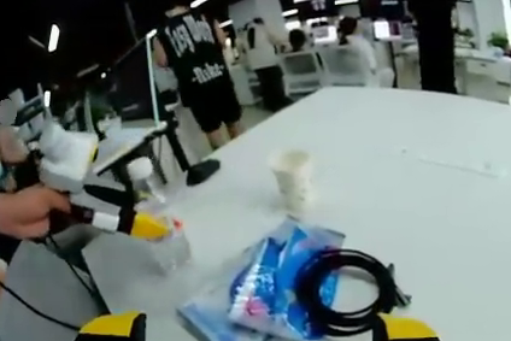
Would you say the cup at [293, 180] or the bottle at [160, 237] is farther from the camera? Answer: the cup
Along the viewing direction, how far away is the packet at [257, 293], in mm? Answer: 278 mm
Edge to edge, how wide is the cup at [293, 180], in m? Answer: 0.05 m
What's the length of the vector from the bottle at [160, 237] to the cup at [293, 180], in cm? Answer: 21 cm
